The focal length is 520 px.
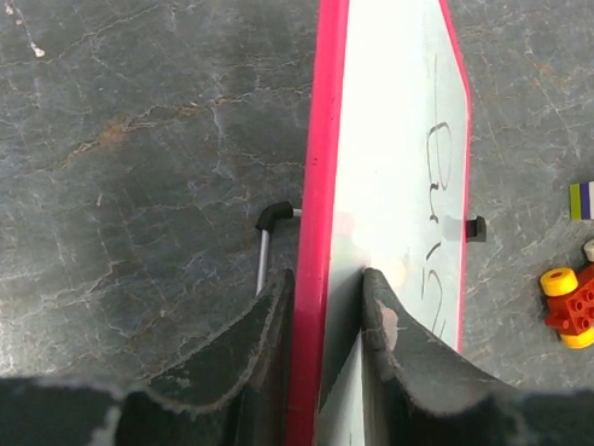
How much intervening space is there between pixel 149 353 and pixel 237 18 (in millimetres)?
211

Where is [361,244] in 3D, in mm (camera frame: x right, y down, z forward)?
(17, 6, 139)

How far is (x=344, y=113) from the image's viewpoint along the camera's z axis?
0.124 m

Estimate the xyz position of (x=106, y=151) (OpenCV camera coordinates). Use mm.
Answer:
(-105, -40, 297)

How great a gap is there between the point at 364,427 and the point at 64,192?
10.97 inches

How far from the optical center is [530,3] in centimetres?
44.3

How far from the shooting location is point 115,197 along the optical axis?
0.297 m

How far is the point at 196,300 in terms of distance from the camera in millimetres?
310

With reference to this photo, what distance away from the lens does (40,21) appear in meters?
0.288

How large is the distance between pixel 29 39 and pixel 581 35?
1.497ft

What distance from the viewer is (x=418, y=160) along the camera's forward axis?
0.208 meters

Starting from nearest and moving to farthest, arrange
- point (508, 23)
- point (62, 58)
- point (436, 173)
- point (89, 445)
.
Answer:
point (89, 445)
point (436, 173)
point (62, 58)
point (508, 23)

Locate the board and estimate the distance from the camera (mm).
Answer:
(391, 129), 166 mm

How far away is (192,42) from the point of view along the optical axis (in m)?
0.320

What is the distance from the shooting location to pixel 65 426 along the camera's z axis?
0.033m

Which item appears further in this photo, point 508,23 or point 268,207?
point 508,23

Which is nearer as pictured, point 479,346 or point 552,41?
point 479,346

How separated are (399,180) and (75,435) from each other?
0.505 feet
